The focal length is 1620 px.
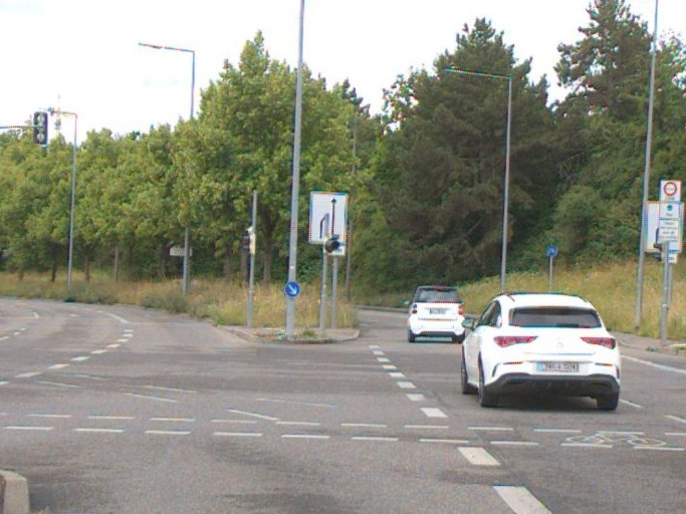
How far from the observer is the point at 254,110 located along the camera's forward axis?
62.7m

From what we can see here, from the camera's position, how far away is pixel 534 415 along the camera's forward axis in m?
19.8

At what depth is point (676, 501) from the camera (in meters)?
11.6

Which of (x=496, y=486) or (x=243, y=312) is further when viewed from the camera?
(x=243, y=312)

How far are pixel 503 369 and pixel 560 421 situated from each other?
4.87ft

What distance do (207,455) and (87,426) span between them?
3.24 m

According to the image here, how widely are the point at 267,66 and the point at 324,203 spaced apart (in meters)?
11.9

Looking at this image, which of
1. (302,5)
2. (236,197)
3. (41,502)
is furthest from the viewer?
(236,197)

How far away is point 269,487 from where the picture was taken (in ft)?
39.0

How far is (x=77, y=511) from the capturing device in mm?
10557

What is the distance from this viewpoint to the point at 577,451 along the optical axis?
15.0 meters

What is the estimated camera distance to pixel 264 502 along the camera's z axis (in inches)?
436

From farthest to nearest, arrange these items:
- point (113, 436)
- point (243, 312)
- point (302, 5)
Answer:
point (243, 312), point (302, 5), point (113, 436)

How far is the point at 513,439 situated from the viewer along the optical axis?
641 inches

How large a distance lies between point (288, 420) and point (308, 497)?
22.8ft

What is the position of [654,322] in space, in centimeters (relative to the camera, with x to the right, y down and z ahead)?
(1035, 209, 5363)

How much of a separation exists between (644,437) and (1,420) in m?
6.83

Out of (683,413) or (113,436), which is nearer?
(113,436)

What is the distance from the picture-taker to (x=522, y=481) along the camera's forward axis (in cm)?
1260

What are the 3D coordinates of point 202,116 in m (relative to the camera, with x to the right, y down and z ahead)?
(-6.26, -5.94, 72.24)

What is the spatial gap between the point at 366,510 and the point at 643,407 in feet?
37.6

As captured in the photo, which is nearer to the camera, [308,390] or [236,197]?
[308,390]

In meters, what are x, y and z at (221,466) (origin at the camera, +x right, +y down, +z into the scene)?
(-0.99, 1.62, 13.16)
